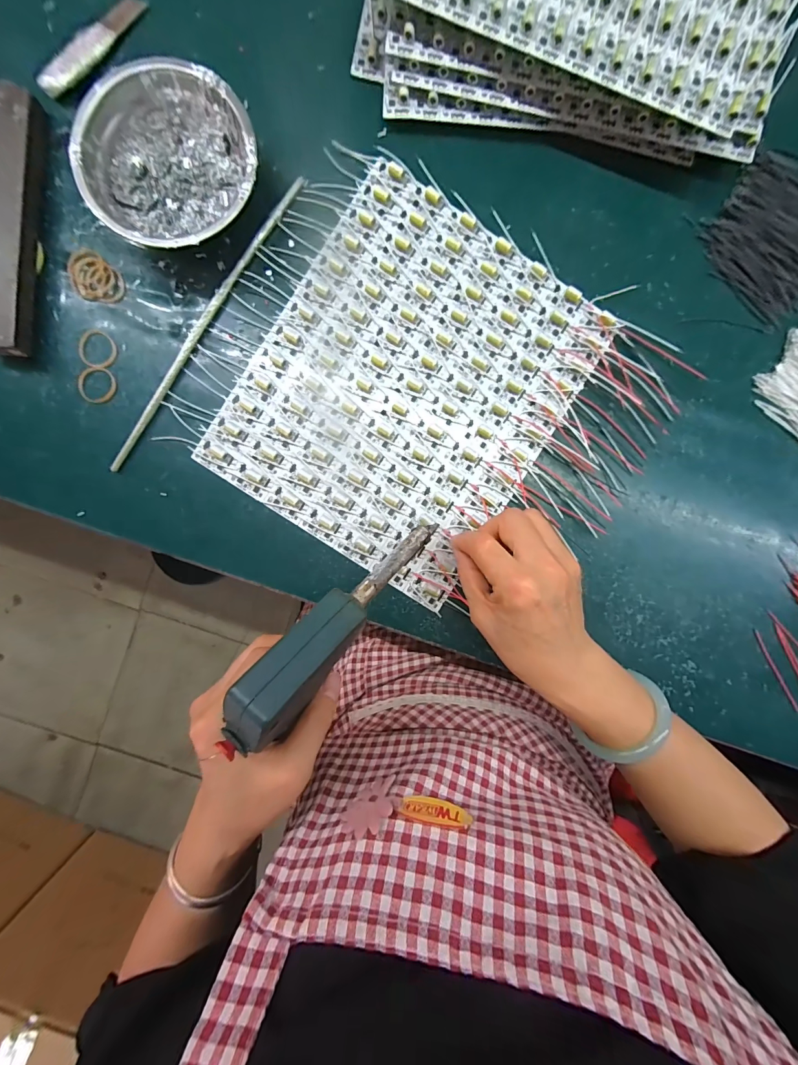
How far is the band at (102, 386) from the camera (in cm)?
30.4
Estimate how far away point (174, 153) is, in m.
0.26
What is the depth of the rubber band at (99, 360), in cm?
30.5
